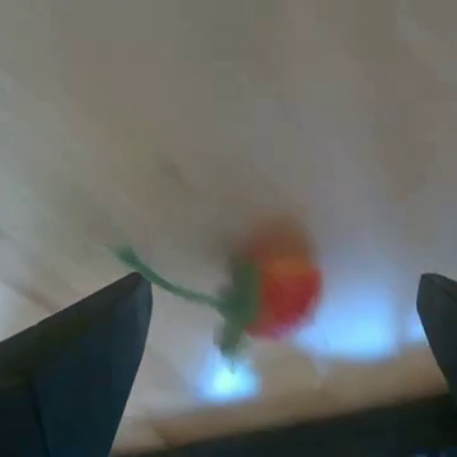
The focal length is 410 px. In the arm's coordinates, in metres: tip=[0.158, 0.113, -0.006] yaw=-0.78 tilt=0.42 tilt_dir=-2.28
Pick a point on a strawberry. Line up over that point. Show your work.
Strawberry: at (279, 292)
Going straight down, the gripper lands at: (292, 289)
Gap right in the image: about -0.004 m
Gap up in the image: about -0.002 m
Image right, in the arm's axes = (cos(yaw), sin(yaw)) = (cos(-0.78), sin(-0.78)) = (0.711, -0.703)
Image up, in the arm's axes = (-sin(yaw), cos(yaw)) = (0.703, 0.711)
Move = gap right * image right + gap up * image up = -0.004 * (0.711, -0.703) + (-0.002) * (0.703, 0.711) = (-0.004, 0.001) m
New position = tip + move = (0.158, 0.113) + (-0.004, 0.001) = (0.154, 0.114) m
Length of the move = sqrt((-0.004)^2 + 0.001^2) = 0.004 m
Lined up to begin with (within 0.02 m)? 0.004 < 0.02, so yes
